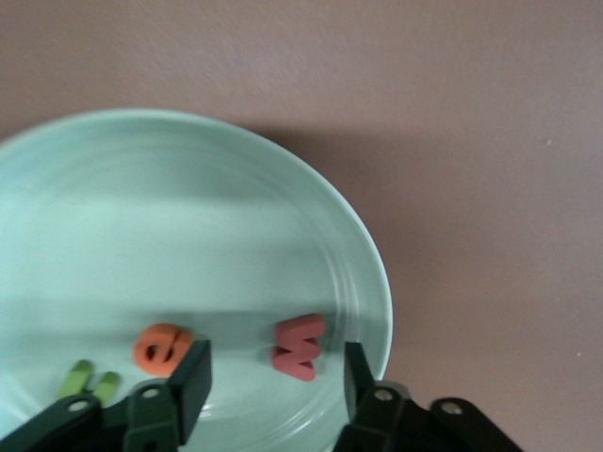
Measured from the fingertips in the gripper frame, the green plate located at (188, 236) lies 4.2 cm left, 5.5 cm up and 1.1 cm forward.
